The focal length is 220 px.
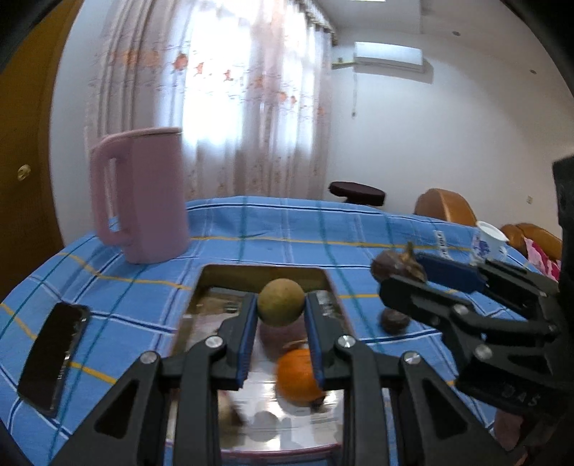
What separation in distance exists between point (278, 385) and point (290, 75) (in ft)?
6.547

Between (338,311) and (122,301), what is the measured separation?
0.260 m

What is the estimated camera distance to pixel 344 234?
43.2cm

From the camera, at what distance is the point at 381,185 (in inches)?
91.09

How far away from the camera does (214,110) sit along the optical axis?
102.3 centimetres

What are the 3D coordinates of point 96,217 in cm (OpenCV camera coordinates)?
(-24.7, -3.7, 21.6)

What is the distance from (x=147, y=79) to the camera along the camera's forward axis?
0.595 metres

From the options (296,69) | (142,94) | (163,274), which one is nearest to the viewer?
(163,274)

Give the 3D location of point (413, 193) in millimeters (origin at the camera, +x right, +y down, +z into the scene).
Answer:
(1534, -600, 2160)

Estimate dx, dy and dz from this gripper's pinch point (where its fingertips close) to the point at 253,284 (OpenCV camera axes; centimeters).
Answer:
(-3.3, 1.3, 13.3)

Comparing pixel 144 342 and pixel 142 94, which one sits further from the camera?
pixel 142 94

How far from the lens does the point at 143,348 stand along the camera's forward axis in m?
0.169

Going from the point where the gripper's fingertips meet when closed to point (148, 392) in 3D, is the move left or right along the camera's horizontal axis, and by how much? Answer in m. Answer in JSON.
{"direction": "left", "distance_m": 0.041}

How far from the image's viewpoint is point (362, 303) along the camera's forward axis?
0.878 ft

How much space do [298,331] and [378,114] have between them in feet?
8.764

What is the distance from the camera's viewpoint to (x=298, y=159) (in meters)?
2.007

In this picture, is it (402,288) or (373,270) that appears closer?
(402,288)

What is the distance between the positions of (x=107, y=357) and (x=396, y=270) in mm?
260

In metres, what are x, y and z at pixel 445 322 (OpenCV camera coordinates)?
(0.073, 0.034, 0.072)

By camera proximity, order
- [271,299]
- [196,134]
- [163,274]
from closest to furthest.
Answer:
[271,299], [163,274], [196,134]

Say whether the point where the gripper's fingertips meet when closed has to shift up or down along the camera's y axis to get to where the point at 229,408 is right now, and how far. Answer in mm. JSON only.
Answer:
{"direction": "down", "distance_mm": 73}

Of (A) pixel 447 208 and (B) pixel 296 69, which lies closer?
(A) pixel 447 208

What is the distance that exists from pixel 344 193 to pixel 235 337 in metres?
2.112

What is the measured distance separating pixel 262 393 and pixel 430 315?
5.67 inches

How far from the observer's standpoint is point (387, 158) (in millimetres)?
2177

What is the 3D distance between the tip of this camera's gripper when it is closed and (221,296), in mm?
147

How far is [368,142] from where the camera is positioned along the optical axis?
220.4cm
